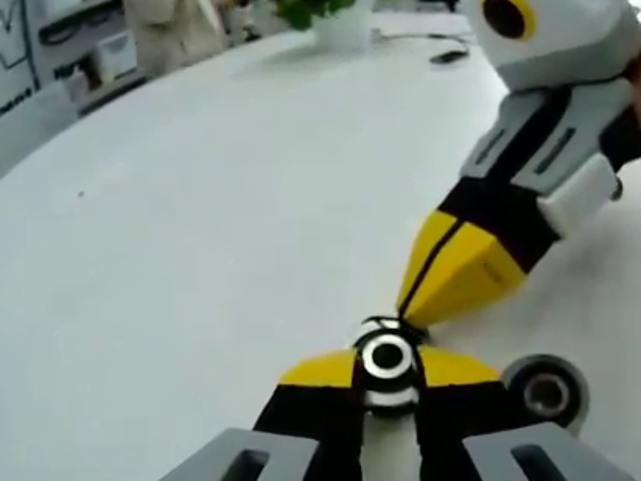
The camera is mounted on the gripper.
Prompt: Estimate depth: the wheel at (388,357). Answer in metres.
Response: It's about 0.127 metres away.

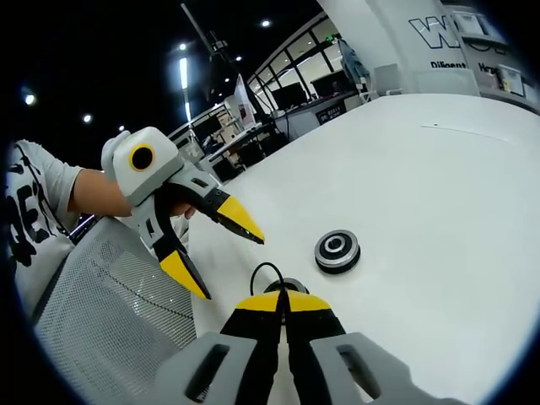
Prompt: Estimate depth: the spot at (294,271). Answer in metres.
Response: It's about 0.176 metres away.

